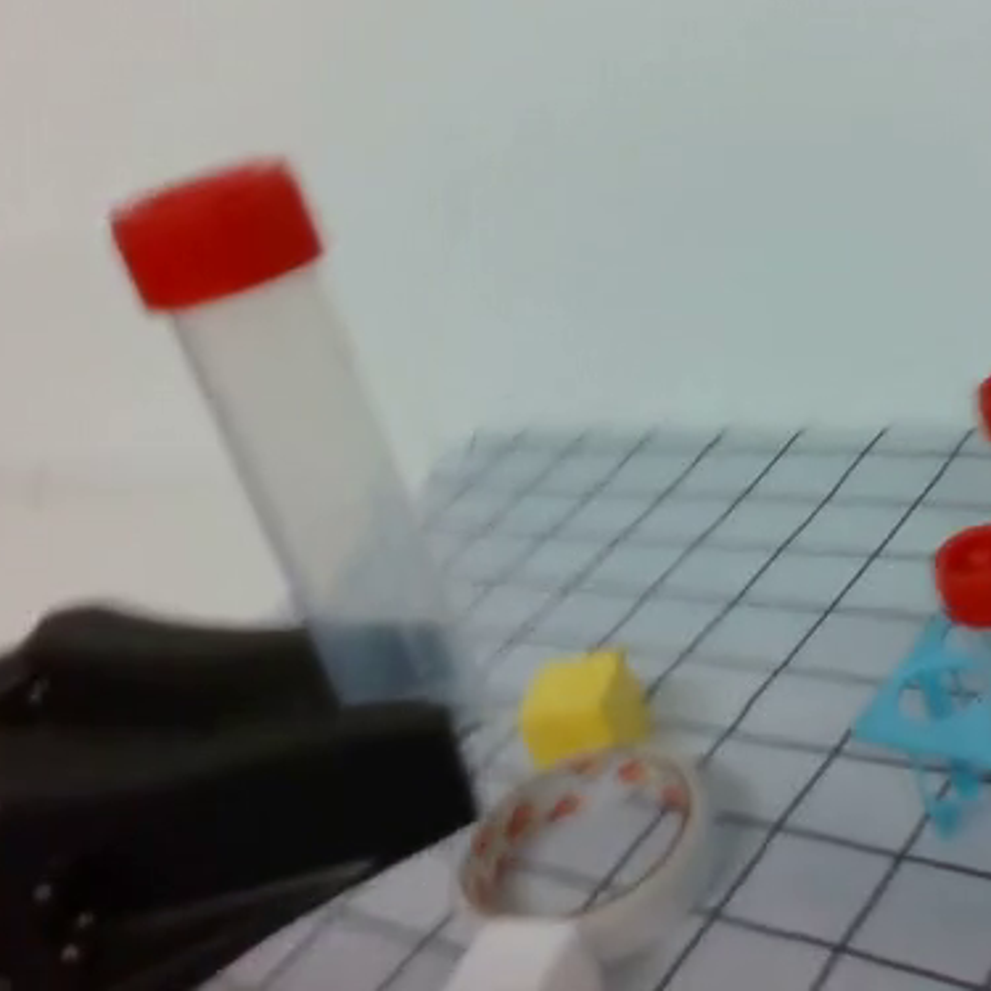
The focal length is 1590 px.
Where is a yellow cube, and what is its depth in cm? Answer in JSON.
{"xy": [585, 701], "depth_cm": 56.1}
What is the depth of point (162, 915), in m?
0.239
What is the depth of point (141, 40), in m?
0.874
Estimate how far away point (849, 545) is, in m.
0.663
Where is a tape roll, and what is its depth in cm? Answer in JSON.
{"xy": [627, 923], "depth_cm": 49.0}
